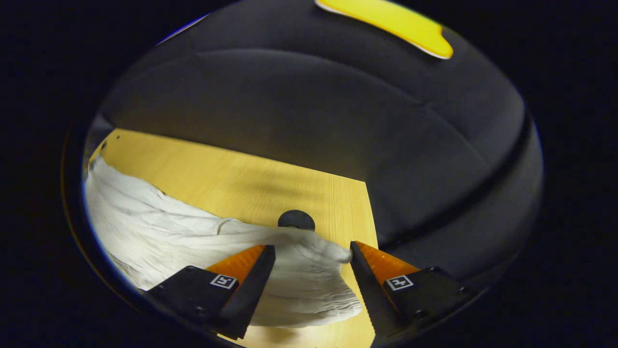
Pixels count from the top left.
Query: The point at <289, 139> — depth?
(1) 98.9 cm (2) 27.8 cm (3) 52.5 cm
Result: 2
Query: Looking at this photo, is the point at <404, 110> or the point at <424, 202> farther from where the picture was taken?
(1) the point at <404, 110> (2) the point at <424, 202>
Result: 2
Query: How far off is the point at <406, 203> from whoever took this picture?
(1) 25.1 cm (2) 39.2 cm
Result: 2
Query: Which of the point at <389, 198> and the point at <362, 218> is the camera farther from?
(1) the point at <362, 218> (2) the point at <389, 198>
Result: 2
